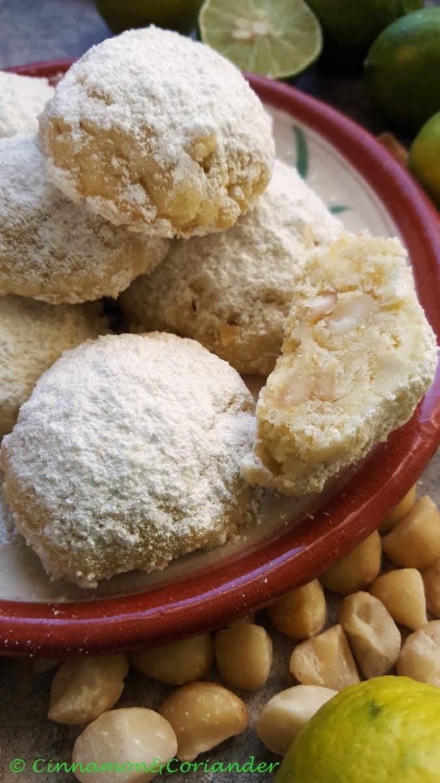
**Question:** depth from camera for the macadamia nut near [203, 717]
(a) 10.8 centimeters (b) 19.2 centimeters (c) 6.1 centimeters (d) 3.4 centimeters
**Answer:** b

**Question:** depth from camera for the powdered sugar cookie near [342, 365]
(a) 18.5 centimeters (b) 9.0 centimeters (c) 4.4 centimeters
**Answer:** a

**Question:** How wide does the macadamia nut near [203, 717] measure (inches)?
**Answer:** 0.6 inches

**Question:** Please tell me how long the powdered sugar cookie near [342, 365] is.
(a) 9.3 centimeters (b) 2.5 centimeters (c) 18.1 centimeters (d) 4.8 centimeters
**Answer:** d

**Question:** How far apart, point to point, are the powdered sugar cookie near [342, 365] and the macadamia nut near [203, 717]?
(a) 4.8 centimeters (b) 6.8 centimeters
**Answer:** b

